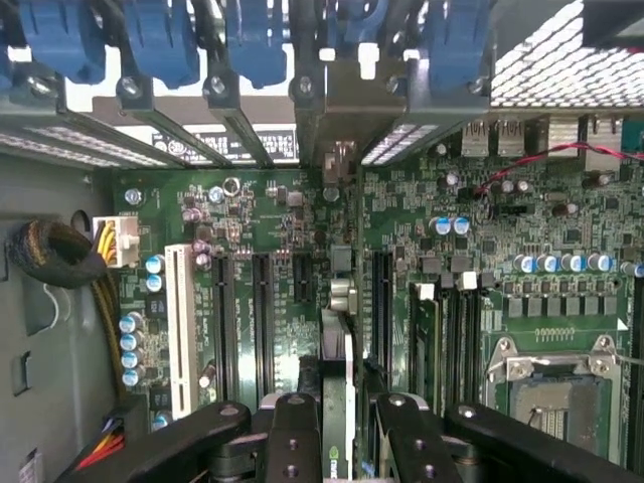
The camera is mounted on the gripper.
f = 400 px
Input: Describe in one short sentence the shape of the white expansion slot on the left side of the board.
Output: It is a long, narrow rectangle.
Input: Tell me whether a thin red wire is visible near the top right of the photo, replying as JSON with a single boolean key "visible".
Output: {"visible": true}
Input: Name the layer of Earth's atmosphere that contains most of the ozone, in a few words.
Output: The stratosphere
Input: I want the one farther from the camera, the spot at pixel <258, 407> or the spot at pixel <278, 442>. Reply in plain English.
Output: Farther: the spot at pixel <258, 407>
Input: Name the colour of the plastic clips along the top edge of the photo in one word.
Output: Blue
